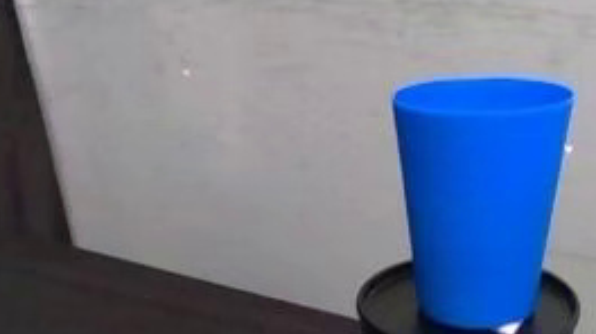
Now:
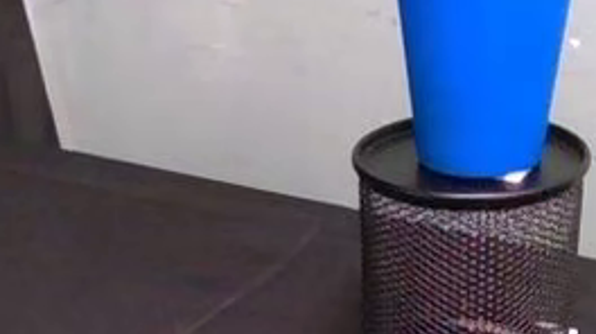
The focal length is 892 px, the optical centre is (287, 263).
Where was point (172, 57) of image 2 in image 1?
[179, 146]
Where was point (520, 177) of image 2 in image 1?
[514, 328]
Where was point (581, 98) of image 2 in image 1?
[575, 201]
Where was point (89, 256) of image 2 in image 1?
out of view
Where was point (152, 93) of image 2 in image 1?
[159, 180]
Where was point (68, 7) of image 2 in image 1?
[79, 95]
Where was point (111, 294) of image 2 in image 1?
out of view
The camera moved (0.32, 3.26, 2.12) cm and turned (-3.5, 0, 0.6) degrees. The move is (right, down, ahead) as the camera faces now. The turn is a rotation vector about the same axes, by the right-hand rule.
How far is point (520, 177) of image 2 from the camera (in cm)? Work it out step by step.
In image 1: (514, 328)
Lens distortion: small
With the camera's turn undone = (514, 328) rotated by (3.5, 0, -0.6) degrees = (514, 271)
Parallax in y = 271 - 177 = 94 px
Pixels from centre = 271 - 263 = 8 px
Depth = (focal length * move down - pixels from centre * move ahead) / parallax = (892 * 3.26 - 8 * 2.12) / 94 = (2907.92 - 16.96) / 94 = 2890.96 / 94 = 30.8 cm
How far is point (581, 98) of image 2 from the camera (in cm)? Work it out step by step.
In image 1: (575, 201)
Lens distortion: small
With the camera's turn undone = (575, 201) rotated by (3.5, 0, -0.6) degrees = (576, 143)
Parallax in y = 143 - 98 = 45 px
Pixels from centre = 143 - 263 = -120 px
Depth = (focal length * move down - pixels from centre * move ahead) / parallax = (892 * 3.26 - (-120) * 2.12) / 45 = (2907.92 - (-254.4)) / 45 = 3162.32 / 45 = 70.3 cm
